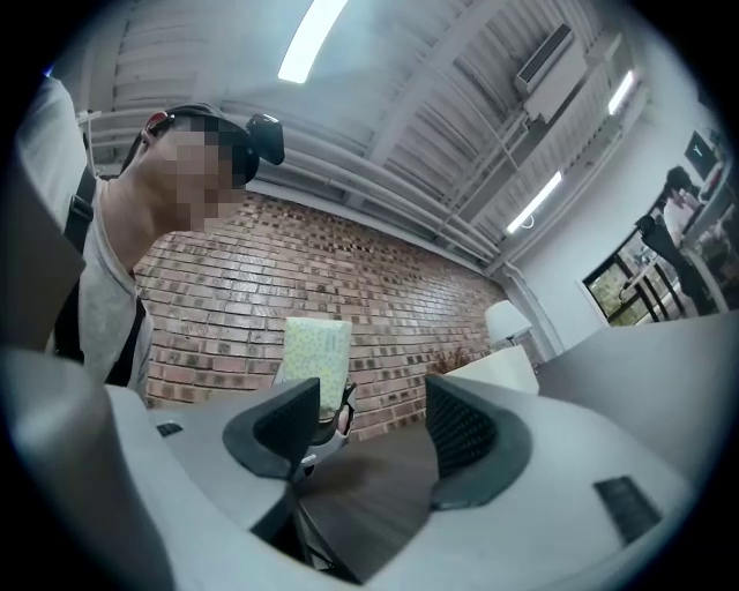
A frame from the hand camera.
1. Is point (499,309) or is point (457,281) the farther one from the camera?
Point (457,281).
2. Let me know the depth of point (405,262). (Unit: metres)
1.58 metres.
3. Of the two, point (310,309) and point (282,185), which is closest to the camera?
Point (310,309).
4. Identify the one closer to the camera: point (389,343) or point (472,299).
Point (389,343).
